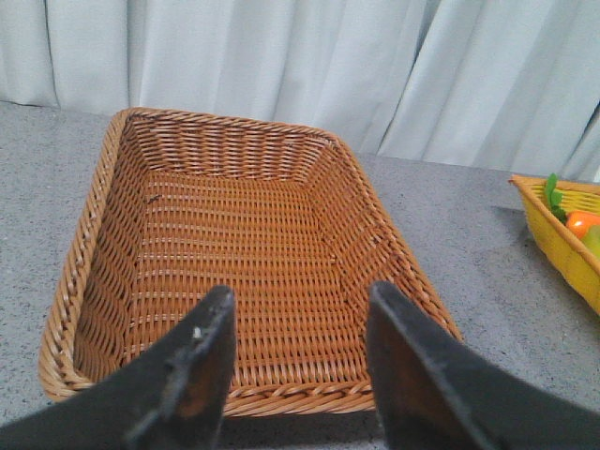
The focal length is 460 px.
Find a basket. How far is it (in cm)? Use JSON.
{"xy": [265, 210], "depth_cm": 46.6}
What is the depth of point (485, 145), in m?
0.713
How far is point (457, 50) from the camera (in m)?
0.606
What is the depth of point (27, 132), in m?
0.499
